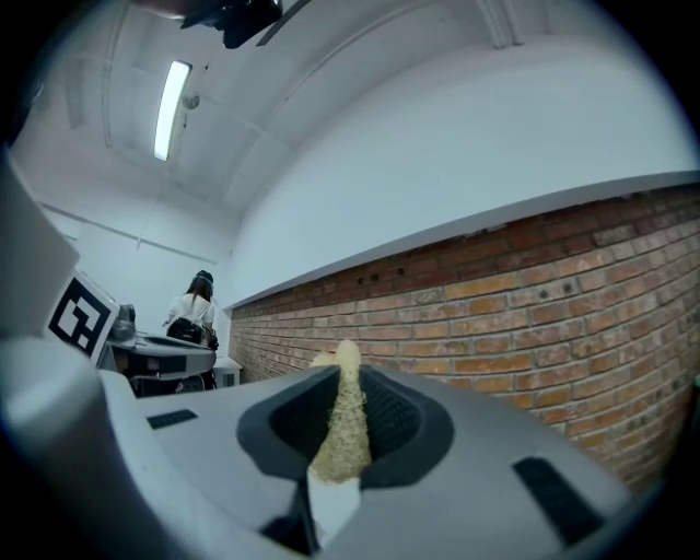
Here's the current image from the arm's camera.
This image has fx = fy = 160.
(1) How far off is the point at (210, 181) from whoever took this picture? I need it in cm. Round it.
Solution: 172 centimeters, roughly.
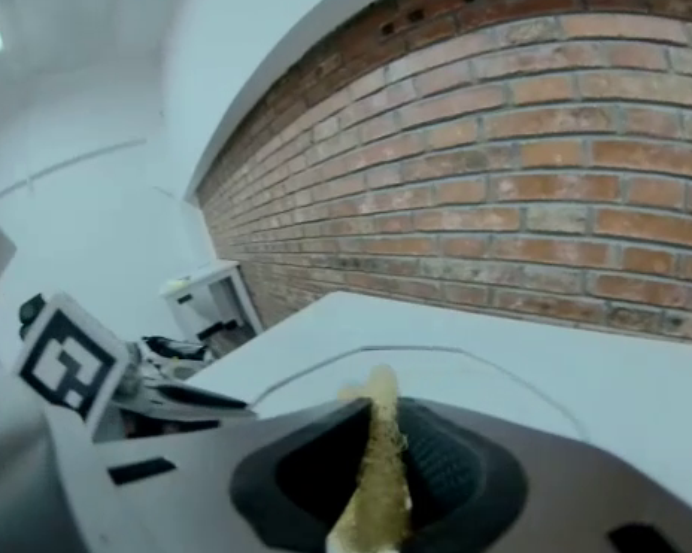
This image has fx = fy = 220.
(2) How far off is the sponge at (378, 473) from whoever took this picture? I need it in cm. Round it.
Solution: 9 centimeters, roughly.
